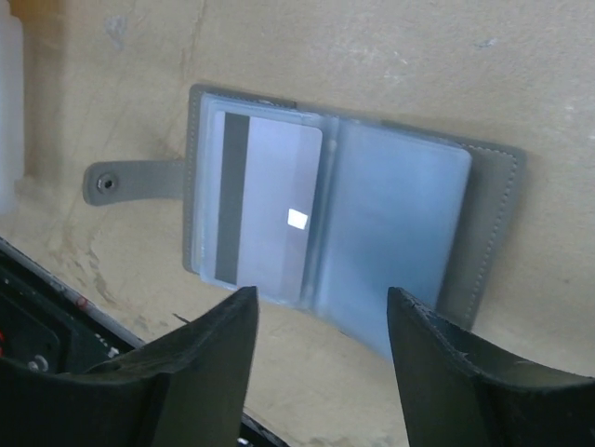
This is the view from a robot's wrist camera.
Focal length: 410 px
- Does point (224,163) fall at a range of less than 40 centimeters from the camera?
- yes
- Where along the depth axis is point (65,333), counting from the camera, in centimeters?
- approx. 30.3 centimeters
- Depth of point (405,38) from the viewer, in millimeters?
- approx. 162 millimeters
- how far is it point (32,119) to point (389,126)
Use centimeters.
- approx. 23.4 centimeters
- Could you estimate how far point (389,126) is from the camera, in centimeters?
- approx. 17.3 centimeters
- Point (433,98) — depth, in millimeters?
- approx. 162 millimeters
